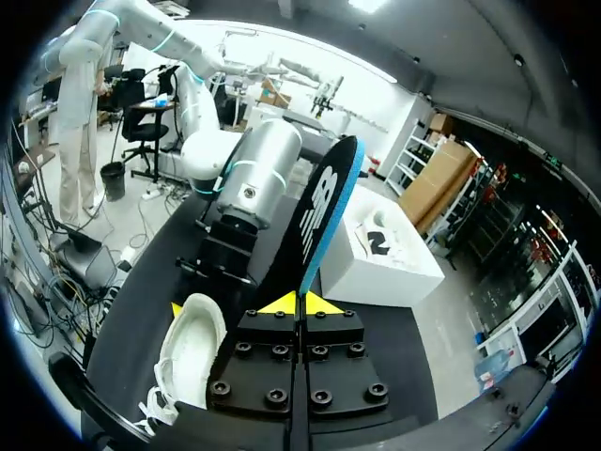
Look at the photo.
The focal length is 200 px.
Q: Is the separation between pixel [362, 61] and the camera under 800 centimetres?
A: yes
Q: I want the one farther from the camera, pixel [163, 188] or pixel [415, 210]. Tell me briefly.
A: Pixel [415, 210], I'd say.
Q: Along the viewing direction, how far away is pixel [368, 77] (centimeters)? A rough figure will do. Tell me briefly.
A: 353 centimetres, roughly.
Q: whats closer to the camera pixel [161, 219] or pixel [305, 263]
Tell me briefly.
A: The nearer one is pixel [305, 263].
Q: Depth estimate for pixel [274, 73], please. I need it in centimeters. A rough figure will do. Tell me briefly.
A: About 111 centimetres.
